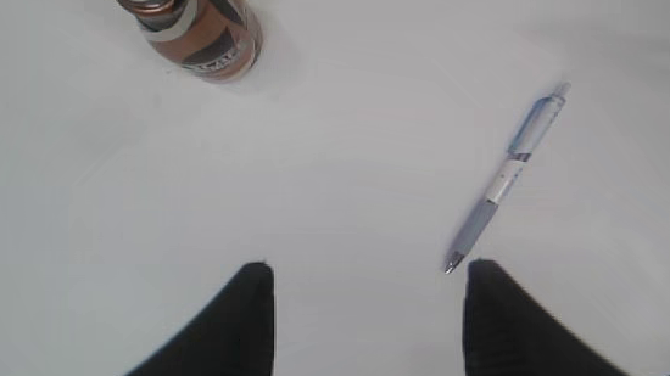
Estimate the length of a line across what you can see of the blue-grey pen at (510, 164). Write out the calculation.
Real span ~ 14.8 cm
Opposite edges: (444, 269), (563, 83)
Span in the image = sqrt((563 - 444)**2 + (269 - 83)**2) = 221 px
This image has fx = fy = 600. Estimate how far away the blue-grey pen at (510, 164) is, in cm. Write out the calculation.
Depth = focal length * real span / span in the image = 600 * 14.8 / 221 = 40.2 cm
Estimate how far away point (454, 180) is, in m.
0.404
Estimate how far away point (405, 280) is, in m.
0.401
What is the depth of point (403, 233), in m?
0.403
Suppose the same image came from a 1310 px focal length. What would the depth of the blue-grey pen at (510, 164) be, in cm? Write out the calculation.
Depth = focal length * real span / span in the image = 1310 * 14.8 / 221 = 87.7 cm
